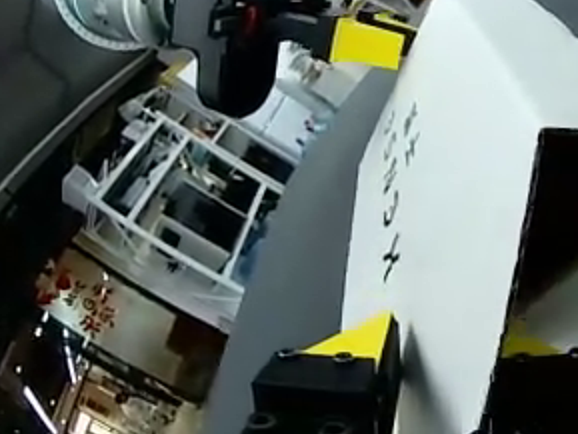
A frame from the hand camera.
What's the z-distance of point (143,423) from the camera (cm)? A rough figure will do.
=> 529cm.
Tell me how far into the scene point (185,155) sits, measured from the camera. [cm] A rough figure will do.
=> 410cm.
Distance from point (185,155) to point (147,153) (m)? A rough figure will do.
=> 0.42m.
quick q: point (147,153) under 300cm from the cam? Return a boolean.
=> False
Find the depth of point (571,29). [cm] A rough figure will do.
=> 18cm.
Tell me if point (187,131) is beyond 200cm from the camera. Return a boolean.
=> True
